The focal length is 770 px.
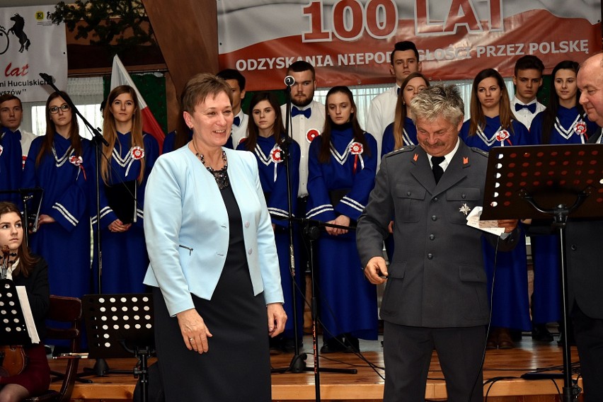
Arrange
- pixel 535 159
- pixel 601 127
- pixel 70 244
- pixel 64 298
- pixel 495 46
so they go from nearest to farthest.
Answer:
pixel 535 159 → pixel 601 127 → pixel 64 298 → pixel 70 244 → pixel 495 46

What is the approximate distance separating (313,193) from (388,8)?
8.34 ft

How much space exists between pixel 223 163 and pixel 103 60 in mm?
5540

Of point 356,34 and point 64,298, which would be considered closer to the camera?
point 64,298

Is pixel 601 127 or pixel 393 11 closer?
pixel 601 127

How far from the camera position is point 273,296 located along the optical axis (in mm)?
3213

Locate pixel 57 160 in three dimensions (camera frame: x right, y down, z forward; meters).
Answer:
(-1.90, -0.32, 6.04)

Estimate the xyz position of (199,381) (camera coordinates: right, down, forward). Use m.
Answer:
(-0.39, 0.69, 2.98)

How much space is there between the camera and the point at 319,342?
6109 mm

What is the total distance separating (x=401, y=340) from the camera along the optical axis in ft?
11.0

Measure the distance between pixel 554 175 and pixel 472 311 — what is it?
0.69 m

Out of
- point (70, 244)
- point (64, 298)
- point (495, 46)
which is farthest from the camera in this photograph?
point (495, 46)

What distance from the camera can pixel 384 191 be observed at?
3.51 metres

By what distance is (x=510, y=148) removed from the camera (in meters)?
2.87

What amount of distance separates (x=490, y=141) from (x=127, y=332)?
3056 millimetres

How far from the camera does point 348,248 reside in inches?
225

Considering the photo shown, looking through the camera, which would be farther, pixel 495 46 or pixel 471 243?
pixel 495 46

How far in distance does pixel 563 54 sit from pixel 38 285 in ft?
16.7

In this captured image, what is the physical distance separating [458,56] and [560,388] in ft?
12.4

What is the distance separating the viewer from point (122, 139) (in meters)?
5.85

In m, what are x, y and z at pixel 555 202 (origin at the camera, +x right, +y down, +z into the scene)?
(1.00, 0.01, 3.05)

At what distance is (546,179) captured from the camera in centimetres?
298

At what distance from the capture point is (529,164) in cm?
293
